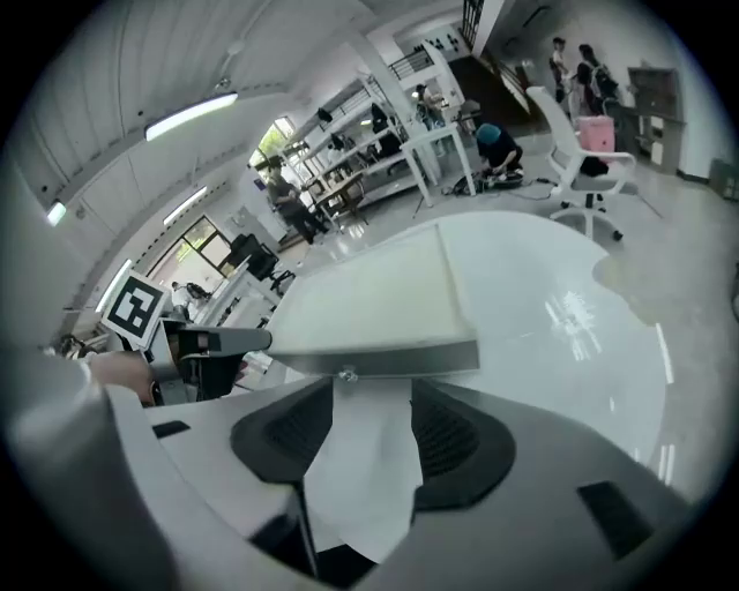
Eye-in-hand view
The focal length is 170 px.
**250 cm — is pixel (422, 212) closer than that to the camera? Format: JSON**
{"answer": true}

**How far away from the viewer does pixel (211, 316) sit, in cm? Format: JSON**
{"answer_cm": 67.2}

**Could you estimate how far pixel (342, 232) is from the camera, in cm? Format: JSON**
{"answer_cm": 289.9}

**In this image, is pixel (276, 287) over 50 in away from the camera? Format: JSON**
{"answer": true}

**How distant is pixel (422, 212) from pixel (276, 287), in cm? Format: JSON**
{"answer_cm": 242.0}

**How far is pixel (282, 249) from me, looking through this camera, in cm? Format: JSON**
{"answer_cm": 490.6}

